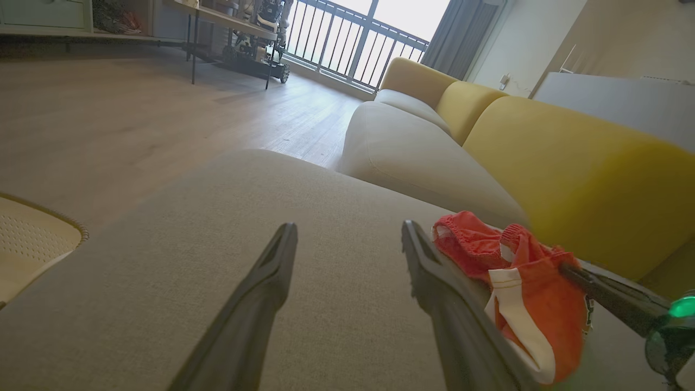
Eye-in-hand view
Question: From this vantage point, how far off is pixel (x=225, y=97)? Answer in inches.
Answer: 71.7

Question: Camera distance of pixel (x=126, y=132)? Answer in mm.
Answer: 1065

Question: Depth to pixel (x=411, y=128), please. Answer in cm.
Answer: 122.4

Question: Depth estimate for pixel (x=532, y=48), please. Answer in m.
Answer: 1.921

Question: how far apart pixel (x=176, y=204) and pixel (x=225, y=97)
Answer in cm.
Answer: 181.6

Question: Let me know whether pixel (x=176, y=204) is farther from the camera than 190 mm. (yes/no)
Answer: Yes

